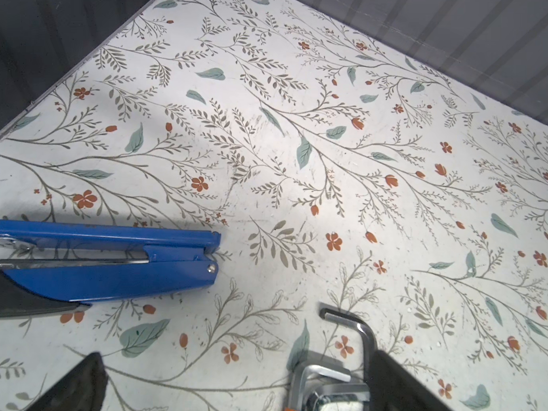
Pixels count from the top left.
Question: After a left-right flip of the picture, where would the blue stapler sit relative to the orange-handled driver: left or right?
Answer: right

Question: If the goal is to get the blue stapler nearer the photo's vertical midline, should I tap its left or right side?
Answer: left

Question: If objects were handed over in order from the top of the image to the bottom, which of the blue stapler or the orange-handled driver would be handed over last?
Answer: the orange-handled driver

